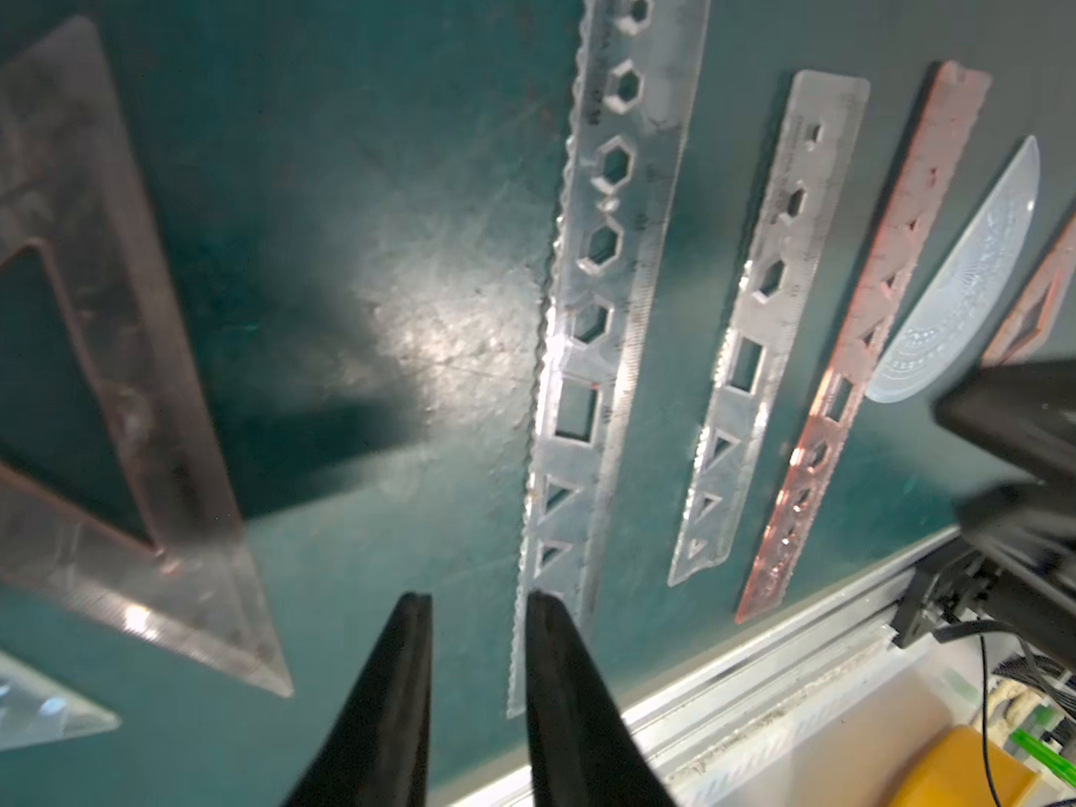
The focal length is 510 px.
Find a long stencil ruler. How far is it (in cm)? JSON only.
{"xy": [957, 87], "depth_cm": 15.7}
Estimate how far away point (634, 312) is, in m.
0.131
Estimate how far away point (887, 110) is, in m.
0.147
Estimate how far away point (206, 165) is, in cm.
8.0
